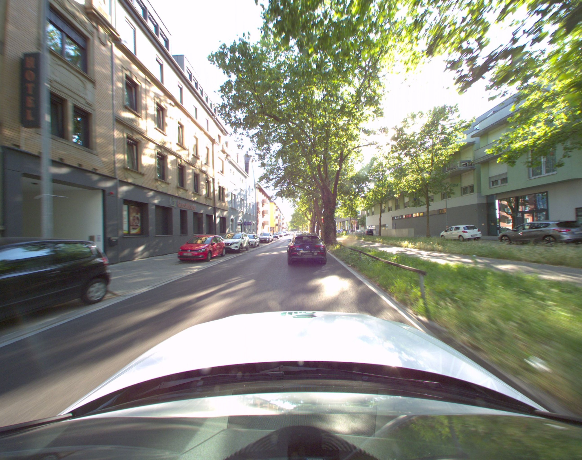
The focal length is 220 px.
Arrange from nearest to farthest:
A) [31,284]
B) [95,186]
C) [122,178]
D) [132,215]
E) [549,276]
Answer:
[31,284]
[549,276]
[95,186]
[122,178]
[132,215]

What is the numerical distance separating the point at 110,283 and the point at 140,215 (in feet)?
30.9

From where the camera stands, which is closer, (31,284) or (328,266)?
(31,284)

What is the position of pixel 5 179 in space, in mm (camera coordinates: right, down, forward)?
(-9310, -1557, 7001)

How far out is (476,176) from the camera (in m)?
25.4

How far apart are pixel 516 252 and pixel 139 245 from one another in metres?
18.0

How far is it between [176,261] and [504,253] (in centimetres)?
1541

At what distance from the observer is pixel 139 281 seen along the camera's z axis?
7.35m

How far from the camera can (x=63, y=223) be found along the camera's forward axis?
10490mm

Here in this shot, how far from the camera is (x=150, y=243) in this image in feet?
44.2

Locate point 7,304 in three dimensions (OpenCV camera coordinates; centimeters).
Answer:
(-468, 121, 354)

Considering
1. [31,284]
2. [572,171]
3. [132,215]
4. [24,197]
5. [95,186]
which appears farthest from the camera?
[572,171]

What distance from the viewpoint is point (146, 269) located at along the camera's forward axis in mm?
9568

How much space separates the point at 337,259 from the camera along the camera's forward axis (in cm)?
1178

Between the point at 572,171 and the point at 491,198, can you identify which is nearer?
the point at 572,171

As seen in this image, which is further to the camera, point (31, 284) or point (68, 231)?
point (68, 231)

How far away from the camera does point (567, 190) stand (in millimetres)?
16781

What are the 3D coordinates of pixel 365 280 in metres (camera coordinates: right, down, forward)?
(2.18, 1.57, 6.72)

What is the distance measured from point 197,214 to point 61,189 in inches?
429

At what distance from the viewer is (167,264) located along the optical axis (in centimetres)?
1094

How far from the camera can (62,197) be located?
10489 mm

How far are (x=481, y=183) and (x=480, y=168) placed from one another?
1747 mm

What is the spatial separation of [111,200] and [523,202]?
3396 cm
